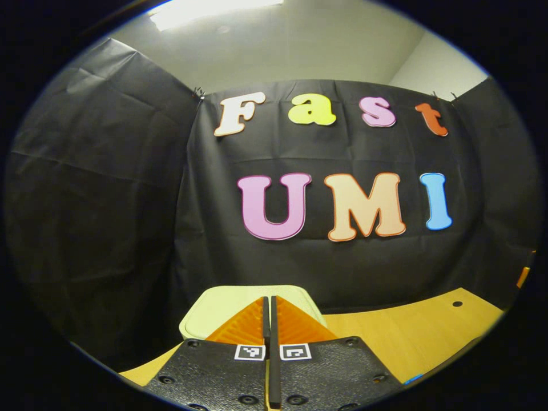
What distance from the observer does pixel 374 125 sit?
676 mm

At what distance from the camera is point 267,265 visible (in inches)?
28.69

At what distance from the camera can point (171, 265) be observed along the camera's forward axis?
2.377ft

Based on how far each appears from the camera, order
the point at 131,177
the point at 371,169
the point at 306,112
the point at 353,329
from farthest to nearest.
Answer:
the point at 306,112 > the point at 371,169 > the point at 131,177 > the point at 353,329

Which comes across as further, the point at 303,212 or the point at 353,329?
the point at 303,212

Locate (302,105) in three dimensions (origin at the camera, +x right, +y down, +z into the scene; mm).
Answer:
(146, -567, 765)

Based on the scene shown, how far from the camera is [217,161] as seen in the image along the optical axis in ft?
2.670

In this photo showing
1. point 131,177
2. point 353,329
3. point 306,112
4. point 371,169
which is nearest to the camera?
point 353,329

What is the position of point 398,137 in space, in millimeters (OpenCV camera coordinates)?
(582, -359, 637)

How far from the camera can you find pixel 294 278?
0.698 m

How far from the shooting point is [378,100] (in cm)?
66.7

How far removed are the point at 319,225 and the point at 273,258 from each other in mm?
249

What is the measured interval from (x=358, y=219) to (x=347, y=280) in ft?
0.958

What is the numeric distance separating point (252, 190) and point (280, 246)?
0.292 m

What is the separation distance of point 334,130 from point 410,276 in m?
0.825

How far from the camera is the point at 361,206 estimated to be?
0.658m

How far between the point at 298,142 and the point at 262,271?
653 mm

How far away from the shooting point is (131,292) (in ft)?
1.449

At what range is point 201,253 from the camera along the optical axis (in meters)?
0.815

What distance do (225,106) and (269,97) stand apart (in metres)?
0.252

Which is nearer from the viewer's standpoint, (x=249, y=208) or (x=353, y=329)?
(x=353, y=329)

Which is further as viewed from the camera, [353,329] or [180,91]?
[180,91]

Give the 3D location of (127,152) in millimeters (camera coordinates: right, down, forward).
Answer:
(-529, -222, 463)
